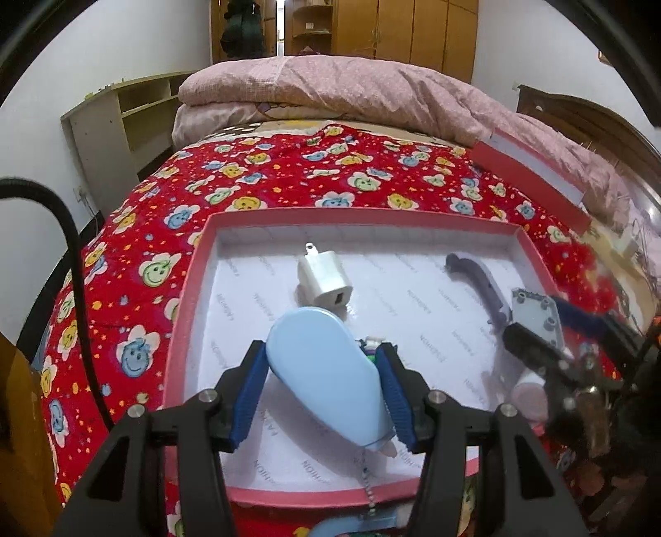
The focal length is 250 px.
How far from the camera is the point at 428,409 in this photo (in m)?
0.07

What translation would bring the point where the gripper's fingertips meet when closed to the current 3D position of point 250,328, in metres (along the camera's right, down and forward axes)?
(-0.043, -0.006, 0.023)

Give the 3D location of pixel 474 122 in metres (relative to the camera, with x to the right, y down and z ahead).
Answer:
(0.447, -0.462, 0.523)

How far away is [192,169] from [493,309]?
412 mm

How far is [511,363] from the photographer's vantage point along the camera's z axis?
14.2cm

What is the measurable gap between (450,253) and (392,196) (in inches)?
4.14

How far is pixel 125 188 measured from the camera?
36.55 inches

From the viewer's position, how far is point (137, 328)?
5.74 inches

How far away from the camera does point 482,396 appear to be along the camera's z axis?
131 mm

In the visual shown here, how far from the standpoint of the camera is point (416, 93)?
1.760 feet

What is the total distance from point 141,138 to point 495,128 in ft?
5.78

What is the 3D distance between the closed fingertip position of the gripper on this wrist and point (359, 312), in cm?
4.5

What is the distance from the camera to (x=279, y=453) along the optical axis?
0.11 m

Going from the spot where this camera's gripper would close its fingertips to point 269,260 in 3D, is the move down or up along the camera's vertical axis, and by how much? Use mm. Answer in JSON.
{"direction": "up", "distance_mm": 51}

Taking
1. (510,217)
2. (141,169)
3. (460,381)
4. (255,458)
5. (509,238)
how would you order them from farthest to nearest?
(141,169) > (510,217) > (509,238) > (460,381) > (255,458)

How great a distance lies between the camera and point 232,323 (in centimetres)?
15.4

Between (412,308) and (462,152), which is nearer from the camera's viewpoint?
(412,308)

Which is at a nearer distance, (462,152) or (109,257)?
(109,257)

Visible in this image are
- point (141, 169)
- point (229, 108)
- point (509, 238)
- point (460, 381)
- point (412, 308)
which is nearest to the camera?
point (460, 381)

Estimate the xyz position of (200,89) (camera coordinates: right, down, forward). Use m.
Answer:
(-0.338, -0.549, 0.503)

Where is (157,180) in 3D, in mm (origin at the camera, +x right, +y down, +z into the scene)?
(-249, -156, 307)

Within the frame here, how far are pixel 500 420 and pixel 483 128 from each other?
0.81 metres

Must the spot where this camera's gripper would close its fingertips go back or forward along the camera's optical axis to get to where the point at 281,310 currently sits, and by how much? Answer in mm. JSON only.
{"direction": "forward", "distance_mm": 32}

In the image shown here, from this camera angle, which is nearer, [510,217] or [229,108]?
[510,217]

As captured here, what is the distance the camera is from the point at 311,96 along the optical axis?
0.53 metres

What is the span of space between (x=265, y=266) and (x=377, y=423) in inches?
5.10
